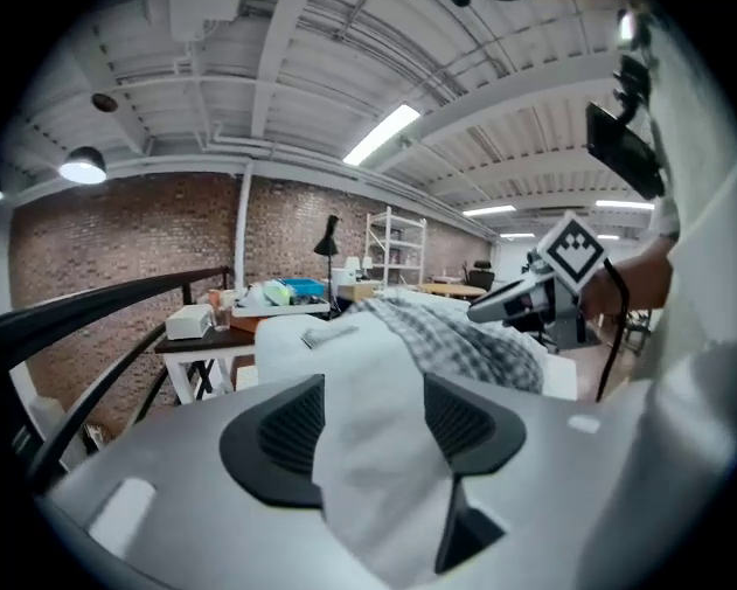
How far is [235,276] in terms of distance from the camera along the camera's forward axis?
7.067 feet

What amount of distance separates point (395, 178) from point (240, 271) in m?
3.452

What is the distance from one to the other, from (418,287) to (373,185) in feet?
7.575

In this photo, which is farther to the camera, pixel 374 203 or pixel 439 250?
pixel 439 250

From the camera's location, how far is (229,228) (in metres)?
2.106

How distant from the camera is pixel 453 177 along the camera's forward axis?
2984 millimetres

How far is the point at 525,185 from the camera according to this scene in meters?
2.661

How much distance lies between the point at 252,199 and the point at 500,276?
6886 mm

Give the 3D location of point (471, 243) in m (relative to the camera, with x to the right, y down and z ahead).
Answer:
(3.567, -1.785, 5.470)

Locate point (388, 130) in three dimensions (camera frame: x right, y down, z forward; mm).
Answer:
(178, -1602, 1328)

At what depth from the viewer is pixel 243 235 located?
6.952ft

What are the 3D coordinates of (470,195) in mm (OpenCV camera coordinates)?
(2608, -2565, 3793)

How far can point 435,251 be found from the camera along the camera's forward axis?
451.9cm

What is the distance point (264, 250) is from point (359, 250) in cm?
165.4

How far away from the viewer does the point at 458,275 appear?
5.301 meters

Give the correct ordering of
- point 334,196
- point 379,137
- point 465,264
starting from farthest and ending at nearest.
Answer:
point 465,264 > point 334,196 > point 379,137

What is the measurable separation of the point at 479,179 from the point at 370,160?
205.0cm

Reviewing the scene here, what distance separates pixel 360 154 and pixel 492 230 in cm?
518.9

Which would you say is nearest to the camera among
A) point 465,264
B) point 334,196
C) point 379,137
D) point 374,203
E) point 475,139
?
point 379,137

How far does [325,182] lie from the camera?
8.867 ft

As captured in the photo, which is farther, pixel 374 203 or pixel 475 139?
pixel 374 203

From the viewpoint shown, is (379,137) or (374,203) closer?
(379,137)

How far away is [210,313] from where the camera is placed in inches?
24.99
